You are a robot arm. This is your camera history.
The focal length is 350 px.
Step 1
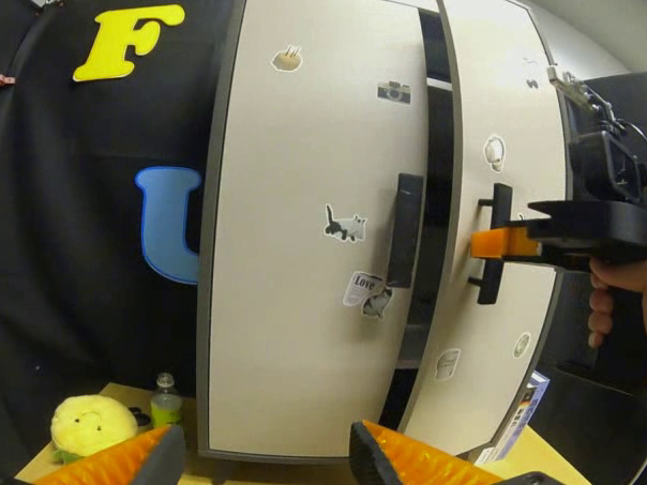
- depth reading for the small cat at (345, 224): 406 millimetres
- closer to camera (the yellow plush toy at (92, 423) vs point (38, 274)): the yellow plush toy at (92, 423)
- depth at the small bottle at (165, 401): 498 millimetres
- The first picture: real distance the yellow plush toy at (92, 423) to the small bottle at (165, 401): 153 millimetres
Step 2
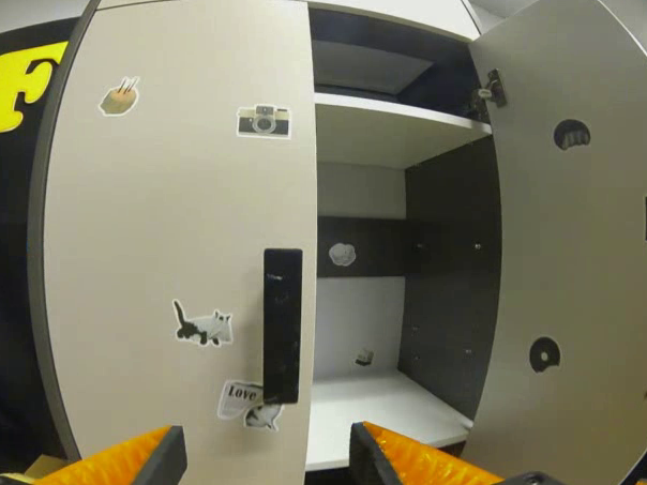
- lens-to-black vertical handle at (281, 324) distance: 250 millimetres
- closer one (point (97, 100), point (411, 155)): point (97, 100)
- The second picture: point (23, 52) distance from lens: 487 millimetres
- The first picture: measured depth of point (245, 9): 368 millimetres
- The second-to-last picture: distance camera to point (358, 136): 400 millimetres
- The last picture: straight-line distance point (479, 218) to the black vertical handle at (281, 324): 325 millimetres
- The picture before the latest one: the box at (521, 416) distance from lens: 506 millimetres
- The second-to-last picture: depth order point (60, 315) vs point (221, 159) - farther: point (60, 315)
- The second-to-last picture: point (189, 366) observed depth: 762 millimetres
